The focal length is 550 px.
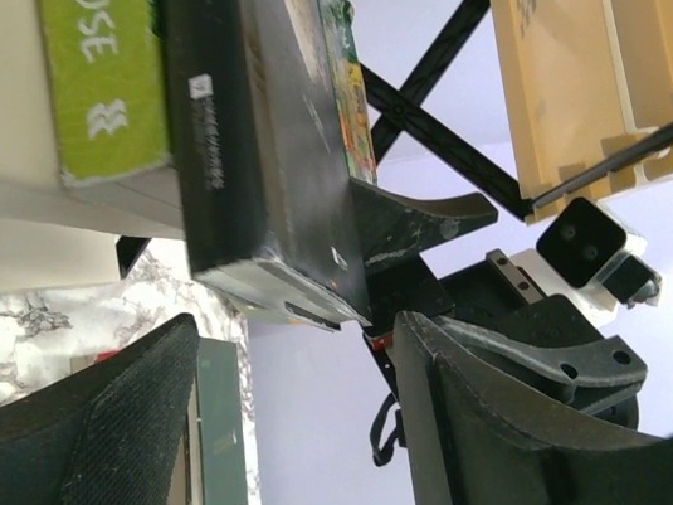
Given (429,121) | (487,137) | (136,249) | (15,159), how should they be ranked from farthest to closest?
(487,137) > (136,249) > (429,121) > (15,159)

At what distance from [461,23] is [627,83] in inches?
11.52

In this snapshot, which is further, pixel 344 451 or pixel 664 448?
pixel 344 451

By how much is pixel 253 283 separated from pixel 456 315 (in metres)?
0.206

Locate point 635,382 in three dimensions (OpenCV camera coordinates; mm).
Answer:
(131, 57, 241)

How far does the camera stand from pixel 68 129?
9.6 centimetres

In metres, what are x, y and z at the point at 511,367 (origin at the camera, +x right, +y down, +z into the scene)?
(0.067, 0.044, 0.211)

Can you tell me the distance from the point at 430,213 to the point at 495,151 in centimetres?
86.7

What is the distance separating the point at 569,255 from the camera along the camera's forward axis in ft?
0.996

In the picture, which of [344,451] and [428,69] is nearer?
[428,69]

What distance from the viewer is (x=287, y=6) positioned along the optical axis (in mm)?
152

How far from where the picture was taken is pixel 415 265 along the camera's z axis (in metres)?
0.306

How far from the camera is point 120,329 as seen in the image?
1.865 ft

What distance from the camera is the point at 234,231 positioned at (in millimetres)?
86

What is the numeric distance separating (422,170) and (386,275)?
0.843 metres

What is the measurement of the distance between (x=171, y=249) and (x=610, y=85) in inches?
23.09

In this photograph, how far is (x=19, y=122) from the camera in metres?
0.089

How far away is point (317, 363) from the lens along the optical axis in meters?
1.039

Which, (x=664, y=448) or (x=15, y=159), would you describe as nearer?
(x=664, y=448)

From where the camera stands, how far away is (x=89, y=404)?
8.2 cm

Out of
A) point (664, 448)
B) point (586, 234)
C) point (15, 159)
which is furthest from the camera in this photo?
point (586, 234)

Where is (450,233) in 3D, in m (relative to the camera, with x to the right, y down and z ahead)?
(0.064, -0.010, 0.308)

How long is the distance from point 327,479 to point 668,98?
2.948 ft
